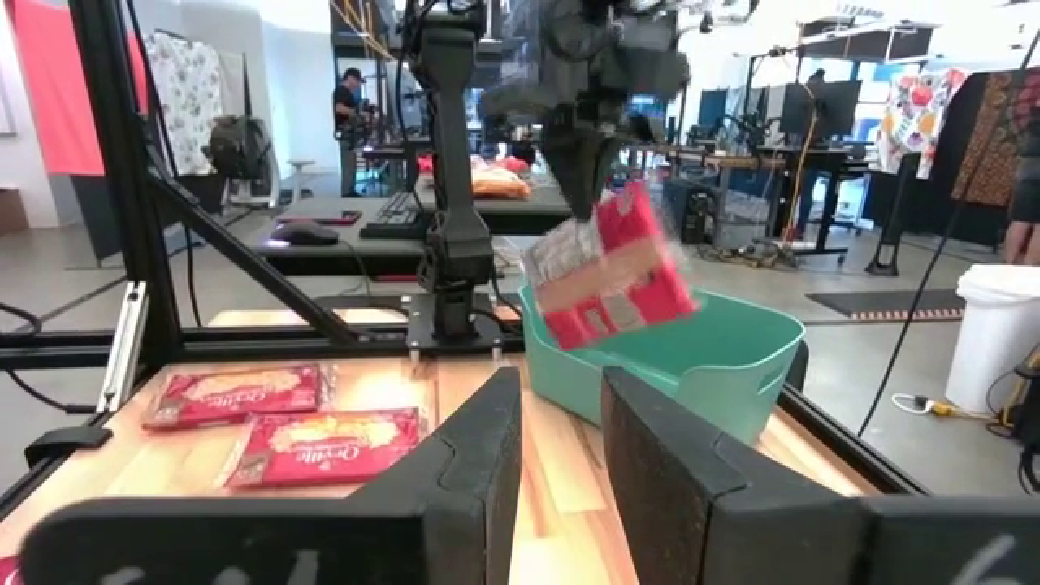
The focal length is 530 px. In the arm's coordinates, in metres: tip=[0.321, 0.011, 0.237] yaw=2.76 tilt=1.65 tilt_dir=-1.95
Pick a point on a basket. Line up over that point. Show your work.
Basket: at (702, 376)
Spot straight below the gripper: below the picture
Offset right in the picture ≈ 0.133 m
Offset up in the picture ≈ 0.255 m
Picture right, in the arm's axes = (cos(yaw), sin(yaw)) = (cos(2.76), sin(2.76)) = (-0.928, 0.372)
Picture up, in the arm's axes = (-sin(yaw), cos(yaw)) = (-0.372, -0.928)
Move = offset right × picture right + offset up × picture up = 0.133 × (-0.928, 0.372) + 0.255 × (-0.372, -0.928) = (-0.218, -0.187) m
Goal = tip + move = (0.321, 0.011) + (-0.218, -0.187) = (0.103, -0.176) m
Length of the move = √((-0.218)² + (-0.187)²) = 0.287 m
Already lined up (within 0.02 m)? 0.287 ≥ 0.02, so no
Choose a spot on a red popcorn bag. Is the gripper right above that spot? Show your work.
Red popcorn bag: at (602, 265)
Spot straight below the gripper: below the picture
Offset right in the picture ≈ 0.061 m
Offset up in the picture ≈ 0.307 m
Picture right, in the arm's axes = (cos(yaw), sin(yaw)) = (cos(2.76), sin(2.76)) = (-0.928, 0.372)
Picture up, in the arm's axes = (-sin(yaw), cos(yaw)) = (-0.372, -0.928)
Move = offset right × picture right + offset up × picture up = 0.061 × (-0.928, 0.372) + 0.307 × (-0.372, -0.928) = (-0.171, -0.262) m
Goal = tip + move = (0.321, 0.011) + (-0.171, -0.262) = (0.150, -0.251) m
Length of the move = √((-0.171)² + (-0.262)²) = 0.313 m
Lined up (within 0.02 m)? 0.313 ≥ 0.02, so no
